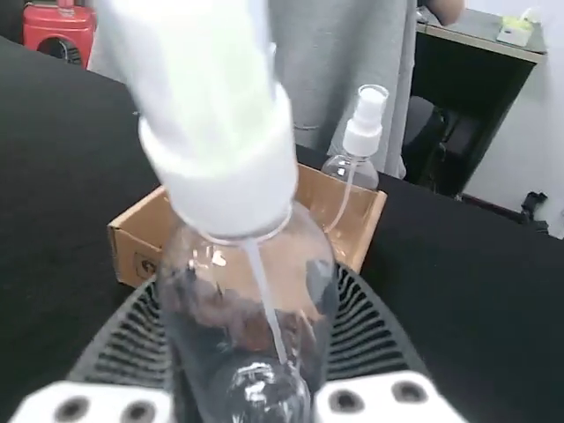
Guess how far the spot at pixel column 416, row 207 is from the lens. About 40.5cm
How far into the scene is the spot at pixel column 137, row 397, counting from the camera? About 7.6cm
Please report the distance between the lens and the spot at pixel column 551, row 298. About 33.1cm
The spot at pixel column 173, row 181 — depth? About 7.5cm
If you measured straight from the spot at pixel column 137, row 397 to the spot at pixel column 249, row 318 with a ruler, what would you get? About 3.1cm
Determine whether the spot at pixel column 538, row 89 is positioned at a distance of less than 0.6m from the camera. No
